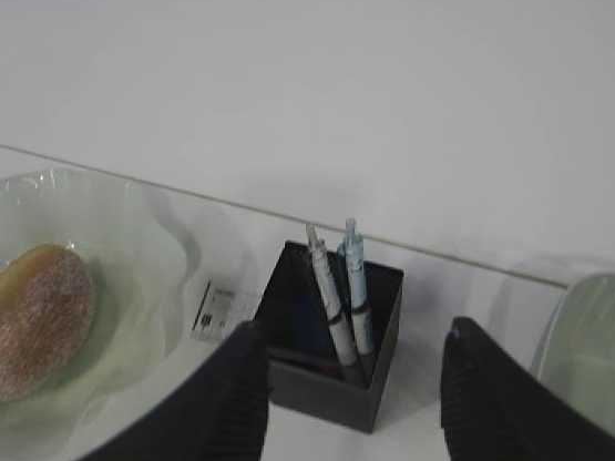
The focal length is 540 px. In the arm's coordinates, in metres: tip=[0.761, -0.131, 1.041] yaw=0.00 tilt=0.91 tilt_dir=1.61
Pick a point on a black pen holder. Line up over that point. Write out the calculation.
Black pen holder: at (332, 385)
Spot straight below the gripper: (364, 446)
Error right in the image ~ -0.015 m
Error up in the image ~ 0.022 m
Image right, in the arm's axes = (cos(yaw), sin(yaw)) = (cos(0.00), sin(0.00)) = (1.000, 0.000)
Image up, in the arm's axes = (-sin(yaw), cos(yaw)) = (0.000, 1.000)
Move = error right * image right + error up * image up = -0.015 * (1.000, 0.000) + 0.022 * (0.000, 1.000) = (-0.015, 0.022) m
Target = tip + move = (0.761, -0.131) + (-0.015, 0.022) = (0.746, -0.109) m
Length of the move = sqrt((-0.015)**2 + 0.022**2) = 0.027 m
Lined up to begin with (within 0.02 m)? 0.027 >= 0.02, so no
